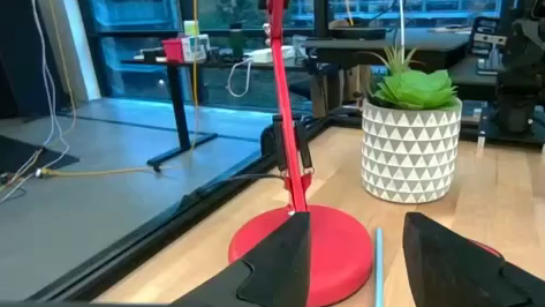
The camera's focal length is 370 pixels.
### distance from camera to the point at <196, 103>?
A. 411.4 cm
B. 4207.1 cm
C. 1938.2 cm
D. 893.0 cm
A. 411.4 cm

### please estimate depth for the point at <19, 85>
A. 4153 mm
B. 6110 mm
A. 4153 mm

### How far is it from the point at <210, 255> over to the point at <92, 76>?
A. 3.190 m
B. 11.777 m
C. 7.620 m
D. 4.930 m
D. 4.930 m

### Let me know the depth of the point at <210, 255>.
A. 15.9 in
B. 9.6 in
A. 15.9 in

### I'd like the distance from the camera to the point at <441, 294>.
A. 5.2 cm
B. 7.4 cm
B. 7.4 cm

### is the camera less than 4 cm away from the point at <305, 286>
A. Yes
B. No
B. No

